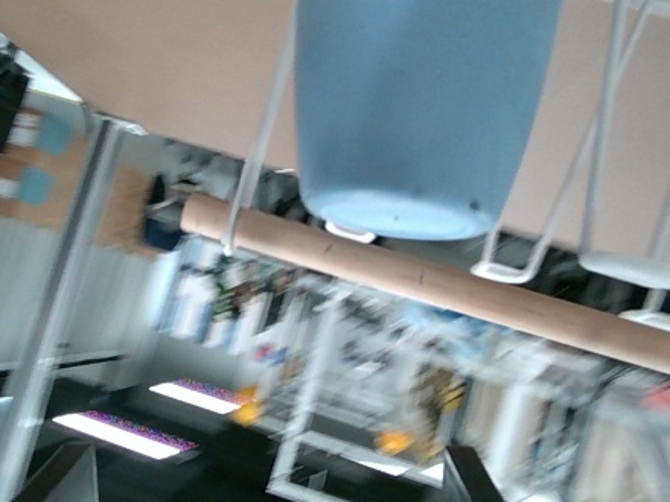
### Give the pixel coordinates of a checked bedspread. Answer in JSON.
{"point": null}

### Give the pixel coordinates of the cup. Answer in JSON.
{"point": [424, 54]}

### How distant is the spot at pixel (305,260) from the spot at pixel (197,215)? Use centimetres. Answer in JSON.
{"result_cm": 4.0}

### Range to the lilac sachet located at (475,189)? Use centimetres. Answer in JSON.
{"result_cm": null}

